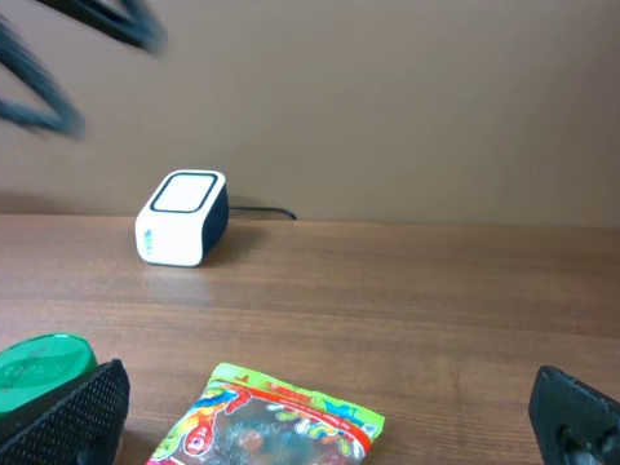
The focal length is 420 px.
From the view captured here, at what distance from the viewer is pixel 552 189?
0.566 metres

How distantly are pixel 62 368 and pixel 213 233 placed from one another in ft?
0.993

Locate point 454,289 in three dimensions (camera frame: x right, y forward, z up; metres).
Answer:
(0.158, 0.452, -0.063)

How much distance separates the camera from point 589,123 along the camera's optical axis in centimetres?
52.0

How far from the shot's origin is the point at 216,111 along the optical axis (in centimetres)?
59.4

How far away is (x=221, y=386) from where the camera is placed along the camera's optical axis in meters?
0.296

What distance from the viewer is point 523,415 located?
0.301 meters

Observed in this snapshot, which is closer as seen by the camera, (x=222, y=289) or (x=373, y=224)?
(x=222, y=289)

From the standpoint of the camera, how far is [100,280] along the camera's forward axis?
1.660 feet

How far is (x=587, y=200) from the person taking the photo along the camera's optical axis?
56.5cm

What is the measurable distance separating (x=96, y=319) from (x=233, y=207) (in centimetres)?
27.6

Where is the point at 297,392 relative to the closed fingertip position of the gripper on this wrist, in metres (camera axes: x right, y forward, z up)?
(-0.013, 0.204, -0.079)

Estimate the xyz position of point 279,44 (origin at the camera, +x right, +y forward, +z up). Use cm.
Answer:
(-3.9, 54.0, 24.2)

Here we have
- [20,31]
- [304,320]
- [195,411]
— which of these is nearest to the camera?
[195,411]

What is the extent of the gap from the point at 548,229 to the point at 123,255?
586 millimetres

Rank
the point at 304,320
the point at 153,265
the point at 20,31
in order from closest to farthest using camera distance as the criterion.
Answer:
the point at 304,320, the point at 153,265, the point at 20,31

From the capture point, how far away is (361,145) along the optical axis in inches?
22.93

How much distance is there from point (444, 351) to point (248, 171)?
38.9 centimetres

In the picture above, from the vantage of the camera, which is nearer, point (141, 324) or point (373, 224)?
point (141, 324)

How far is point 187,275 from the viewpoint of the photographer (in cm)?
50.9

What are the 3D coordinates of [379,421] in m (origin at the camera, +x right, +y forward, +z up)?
(0.047, 0.279, -0.127)

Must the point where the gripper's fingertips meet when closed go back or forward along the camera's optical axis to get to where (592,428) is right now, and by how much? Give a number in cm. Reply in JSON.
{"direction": "back", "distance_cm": 2.4}

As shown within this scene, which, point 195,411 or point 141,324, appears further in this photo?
point 141,324

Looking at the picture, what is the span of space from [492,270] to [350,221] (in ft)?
0.734

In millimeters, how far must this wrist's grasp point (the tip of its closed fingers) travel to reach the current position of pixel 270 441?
187

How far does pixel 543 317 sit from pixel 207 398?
323mm

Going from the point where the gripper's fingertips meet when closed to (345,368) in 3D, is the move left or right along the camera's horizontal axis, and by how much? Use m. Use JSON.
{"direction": "right", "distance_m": 0.026}
